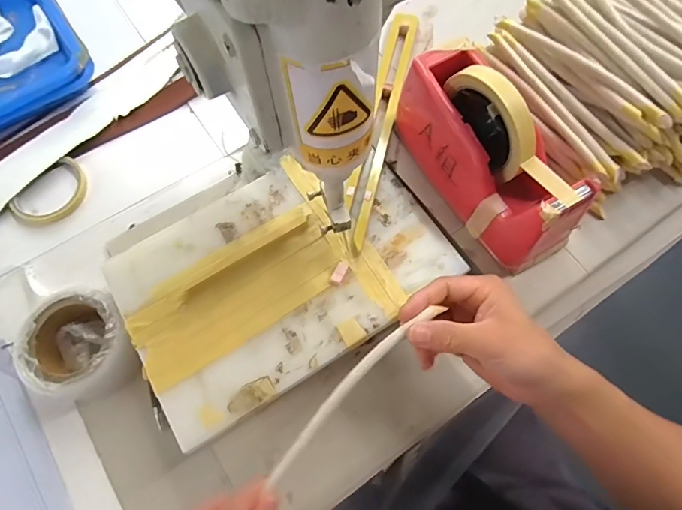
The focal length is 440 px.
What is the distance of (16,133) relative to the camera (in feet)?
1.782

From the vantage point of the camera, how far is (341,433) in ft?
1.351

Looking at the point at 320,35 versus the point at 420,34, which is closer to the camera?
the point at 320,35

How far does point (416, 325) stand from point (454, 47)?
25.5cm

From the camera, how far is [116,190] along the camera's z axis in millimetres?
523

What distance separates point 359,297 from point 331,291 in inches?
1.04

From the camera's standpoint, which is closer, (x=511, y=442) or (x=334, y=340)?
(x=334, y=340)

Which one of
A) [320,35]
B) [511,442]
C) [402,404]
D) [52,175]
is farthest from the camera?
[511,442]

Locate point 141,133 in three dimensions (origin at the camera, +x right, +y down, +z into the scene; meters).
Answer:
(-0.248, -0.151, 0.543)

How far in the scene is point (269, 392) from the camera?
1.228ft

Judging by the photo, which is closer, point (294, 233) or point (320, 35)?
point (320, 35)

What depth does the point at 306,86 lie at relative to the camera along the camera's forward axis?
0.223m

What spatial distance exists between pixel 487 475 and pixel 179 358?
0.392 meters

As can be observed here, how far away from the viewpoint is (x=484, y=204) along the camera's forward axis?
0.384 m

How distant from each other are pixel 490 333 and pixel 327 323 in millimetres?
144

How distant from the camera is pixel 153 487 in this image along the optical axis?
401mm

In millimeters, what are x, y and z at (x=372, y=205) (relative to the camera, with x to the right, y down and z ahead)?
(32, -49, 432)

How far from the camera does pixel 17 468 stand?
1.334ft

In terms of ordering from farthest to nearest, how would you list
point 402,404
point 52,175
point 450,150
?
point 52,175
point 402,404
point 450,150

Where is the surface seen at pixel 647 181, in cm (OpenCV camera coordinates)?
(30.9, -7.4, 44.1)

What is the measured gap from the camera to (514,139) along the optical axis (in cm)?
34.8

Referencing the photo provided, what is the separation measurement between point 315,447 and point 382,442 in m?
0.064

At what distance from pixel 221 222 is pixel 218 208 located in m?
0.017
